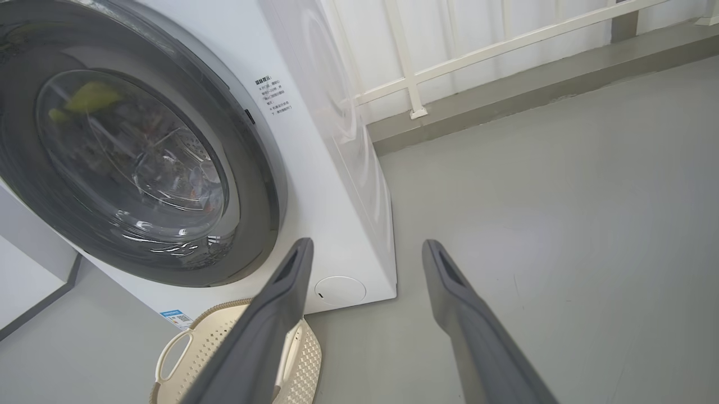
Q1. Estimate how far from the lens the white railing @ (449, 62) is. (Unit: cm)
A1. 99.4 cm

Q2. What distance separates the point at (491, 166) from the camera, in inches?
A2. 31.5 in

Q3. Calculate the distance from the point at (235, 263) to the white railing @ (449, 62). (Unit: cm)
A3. 97.9 cm

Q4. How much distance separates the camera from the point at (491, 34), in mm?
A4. 980 mm

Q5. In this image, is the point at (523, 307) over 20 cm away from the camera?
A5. yes

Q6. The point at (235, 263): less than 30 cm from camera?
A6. no

